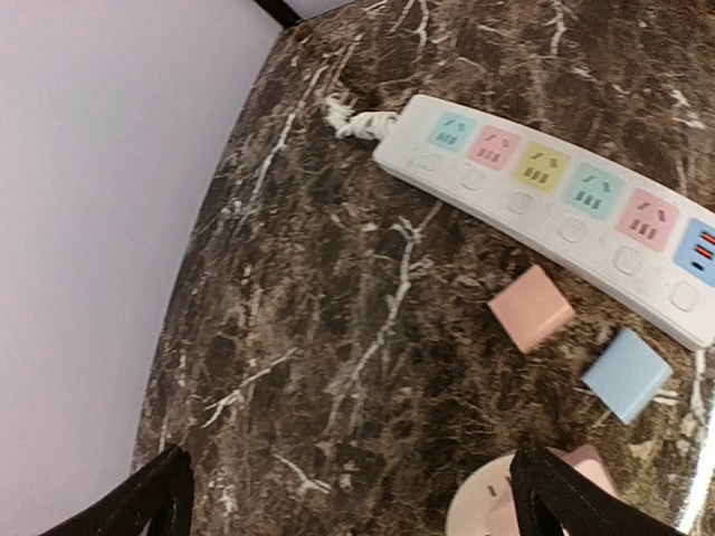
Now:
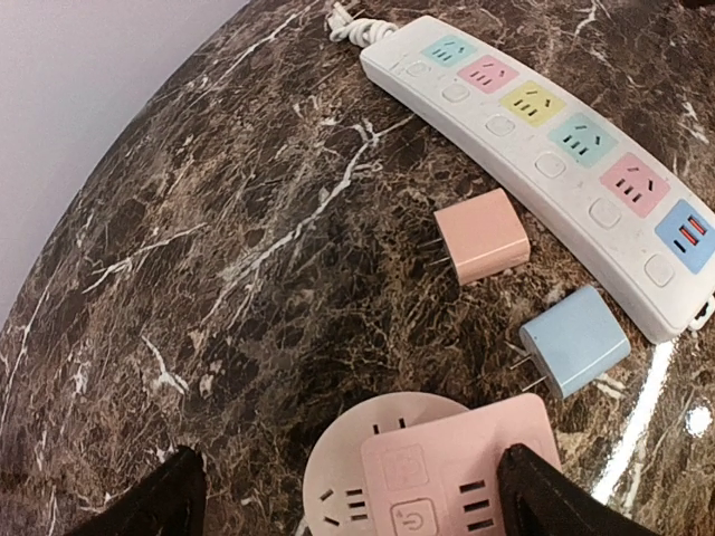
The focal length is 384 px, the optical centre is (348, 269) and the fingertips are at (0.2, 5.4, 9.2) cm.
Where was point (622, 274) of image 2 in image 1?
[653, 311]
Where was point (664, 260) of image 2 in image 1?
[686, 285]
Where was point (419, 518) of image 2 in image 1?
out of view
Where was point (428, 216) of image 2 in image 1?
[484, 298]
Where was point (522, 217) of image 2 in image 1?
[560, 276]
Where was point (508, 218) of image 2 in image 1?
[549, 292]
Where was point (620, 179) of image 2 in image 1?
[634, 220]
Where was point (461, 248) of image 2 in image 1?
[518, 327]
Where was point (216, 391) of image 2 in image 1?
[355, 485]
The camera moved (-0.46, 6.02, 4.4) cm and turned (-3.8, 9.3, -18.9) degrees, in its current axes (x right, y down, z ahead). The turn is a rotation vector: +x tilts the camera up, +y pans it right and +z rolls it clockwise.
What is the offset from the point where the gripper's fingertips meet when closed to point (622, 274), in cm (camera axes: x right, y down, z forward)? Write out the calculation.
In image 1: (653, 311)
Lens distortion: too large to triangulate
Depth ≈ 15.5 cm
Right of the camera ≈ 13.5 cm
Down from the camera ≈ 0.2 cm
Offset = (right, down, depth) − fingertips = (13.5, 0.2, 15.5) − (0.2, 5.4, 9.2) = (13.3, -5.2, 6.3) cm
Between the fingers? no
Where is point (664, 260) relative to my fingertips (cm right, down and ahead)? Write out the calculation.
In image 1: (686, 285)
Lens distortion: too large to triangulate
Depth ≈ 14.8 cm
Right of the camera ≈ 16.0 cm
Down from the camera ≈ -0.4 cm
Offset = (right, down, depth) − fingertips = (16.0, -0.4, 14.8) − (0.2, 5.4, 9.2) = (15.8, -5.8, 5.6) cm
Between the fingers? no
